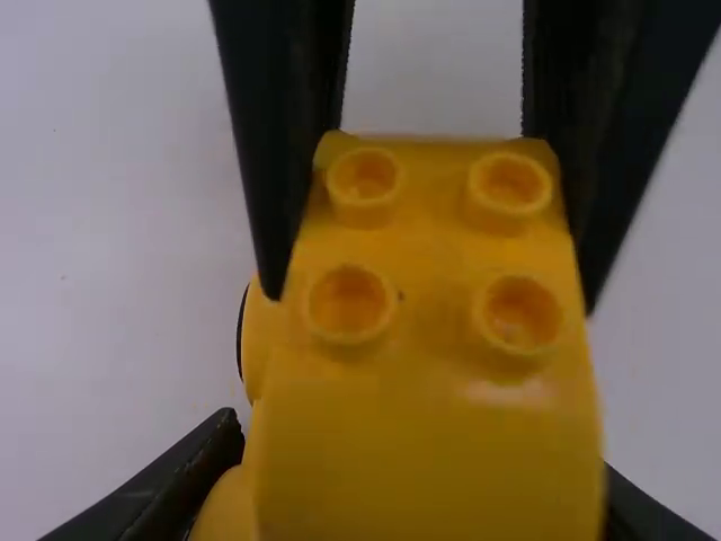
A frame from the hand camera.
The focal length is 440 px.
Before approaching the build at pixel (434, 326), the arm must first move one centimetre right and five centimetres up.
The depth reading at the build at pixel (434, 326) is five centimetres.
